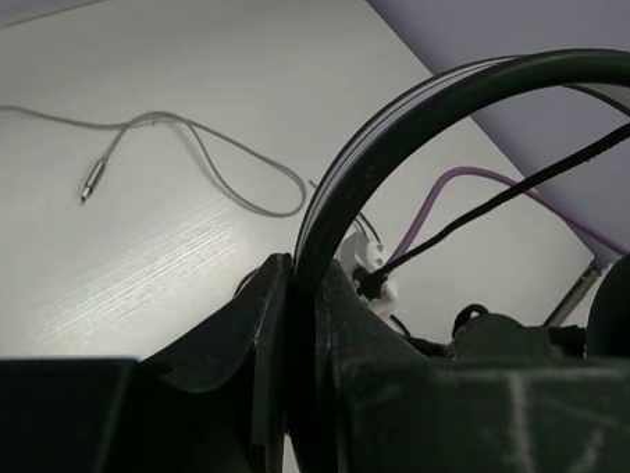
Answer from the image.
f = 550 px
From where the picture was taken, the spot at [537, 290] is about 0.764 m away.
The spot at [577, 209] sits 0.838 m from the camera.
From the lens, the spot at [470, 14] is about 0.797 m away.
As for the spot at [177, 201] and the spot at [335, 73], the farther away is the spot at [335, 73].
The distance between the camera and the spot at [472, 175] comes out to 0.809 m.
The distance between the lens and the spot at [388, 231] is 0.709 m.
The segment joining the spot at [537, 290] and the spot at [388, 231] has a length of 0.239 m.
